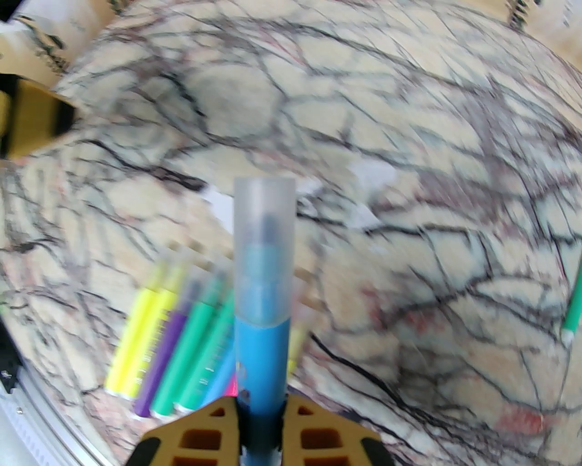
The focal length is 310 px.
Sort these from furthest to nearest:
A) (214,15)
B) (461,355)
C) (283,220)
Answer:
(214,15)
(461,355)
(283,220)

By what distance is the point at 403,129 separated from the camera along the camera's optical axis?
218mm

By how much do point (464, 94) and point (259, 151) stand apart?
0.674 ft

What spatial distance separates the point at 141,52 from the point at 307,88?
27.8cm

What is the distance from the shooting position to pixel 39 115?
0.14 metres

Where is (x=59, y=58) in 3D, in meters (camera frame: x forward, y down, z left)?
(0.462, -0.390, 0.448)

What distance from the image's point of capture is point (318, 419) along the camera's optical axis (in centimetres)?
7.0

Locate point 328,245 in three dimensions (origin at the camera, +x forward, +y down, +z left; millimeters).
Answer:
(206, 7, -45)

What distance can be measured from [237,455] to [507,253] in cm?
22.0

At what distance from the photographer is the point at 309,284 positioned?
0.660ft

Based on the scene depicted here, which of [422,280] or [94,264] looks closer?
[422,280]

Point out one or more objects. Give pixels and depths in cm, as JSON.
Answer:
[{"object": "blue pen", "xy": [262, 358], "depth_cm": 7.3}]

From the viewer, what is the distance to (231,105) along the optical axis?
0.883ft

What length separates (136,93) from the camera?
0.32 meters

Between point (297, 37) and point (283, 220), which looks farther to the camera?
point (297, 37)

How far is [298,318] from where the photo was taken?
196 mm

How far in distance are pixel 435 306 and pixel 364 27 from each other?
0.968ft

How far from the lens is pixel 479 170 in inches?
7.49
